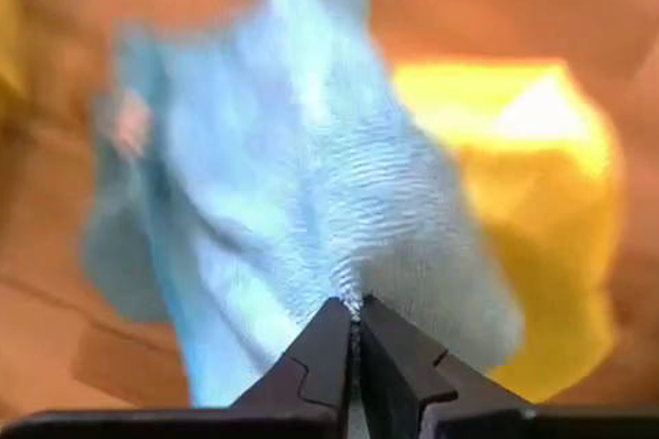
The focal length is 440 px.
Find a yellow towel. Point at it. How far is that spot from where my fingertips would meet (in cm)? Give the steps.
Where the fingertips would meet: pixel (358, 316), depth ≈ 10.9 cm
Yellow towel: pixel (525, 199), depth ≈ 15.2 cm
Ahead = object depth - fingertip depth = 15.2 - 10.9 = 4.3 cm
Right of the fingertips ≈ 6.2 cm
Down from the fingertips ≈ -3.3 cm
Distance = √(ahead² + right² + down²) = √(4.3² + 6.2² + (-3.3)²) = 8.2 cm
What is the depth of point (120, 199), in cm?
22.3
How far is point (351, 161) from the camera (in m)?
0.13
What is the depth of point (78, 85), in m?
0.23
